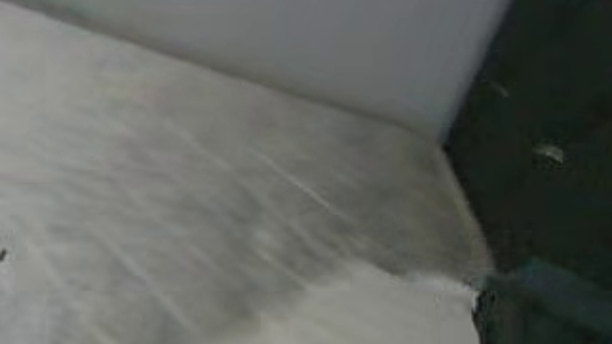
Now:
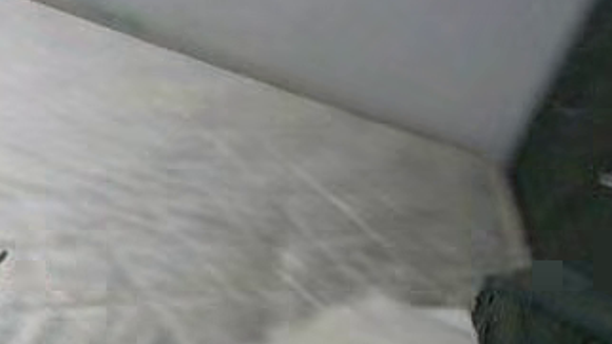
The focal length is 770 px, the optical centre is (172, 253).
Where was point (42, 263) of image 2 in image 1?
[38, 254]
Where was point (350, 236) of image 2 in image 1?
[315, 214]
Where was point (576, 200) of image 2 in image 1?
[518, 171]
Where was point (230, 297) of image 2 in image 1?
[217, 277]
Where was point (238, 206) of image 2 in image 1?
[209, 190]
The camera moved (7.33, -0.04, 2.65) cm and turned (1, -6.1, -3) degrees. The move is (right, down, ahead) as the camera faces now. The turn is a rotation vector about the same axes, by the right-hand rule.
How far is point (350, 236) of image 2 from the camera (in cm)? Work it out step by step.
In image 1: (315, 214)
Lens distortion: small
Corrected for the turn = (315, 214) rotated by (-1, 6.1, 3) degrees = (403, 237)
Parallax in x = 403 − 350 = 53 px
Pixels from centre = 403 − 172 = 231 px
Depth = (focal length × move right − pixels from centre × move ahead) ÷ parallax = (770 × 7.33 − 231 × 2.65) ÷ 53 = (5644.1 − 612.15) ÷ 53 = 5031.95 ÷ 53 = 94.9 cm
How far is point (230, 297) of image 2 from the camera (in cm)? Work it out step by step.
In image 1: (217, 277)
Lens distortion: small
Corrected for the turn = (217, 277) rotated by (-1, 6.1, 3) degrees = (298, 295)
Parallax in x = 298 − 230 = 68 px
Pixels from centre = 298 − 172 = 126 px
Depth = (focal length × move right − pixels from centre × move ahead) ÷ parallax = (770 × 7.33 − 126 × 2.65) ÷ 68 = (5644.1 − 333.9) ÷ 68 = 5310.2 ÷ 68 = 78.1 cm
